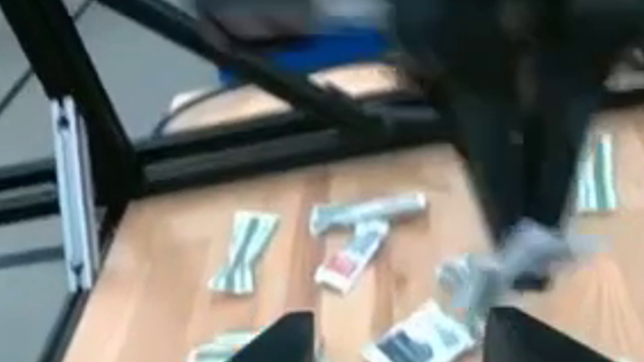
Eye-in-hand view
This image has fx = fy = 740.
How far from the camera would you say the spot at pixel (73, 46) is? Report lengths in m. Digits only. 0.581
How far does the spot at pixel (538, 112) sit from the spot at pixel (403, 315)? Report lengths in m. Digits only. 0.276
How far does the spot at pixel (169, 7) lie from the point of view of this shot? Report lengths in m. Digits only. 0.560
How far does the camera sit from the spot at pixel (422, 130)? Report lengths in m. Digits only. 0.595
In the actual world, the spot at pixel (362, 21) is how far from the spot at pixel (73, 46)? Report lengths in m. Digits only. 0.427
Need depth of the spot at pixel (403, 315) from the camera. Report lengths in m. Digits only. 0.455
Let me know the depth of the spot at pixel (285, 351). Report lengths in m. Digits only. 0.087
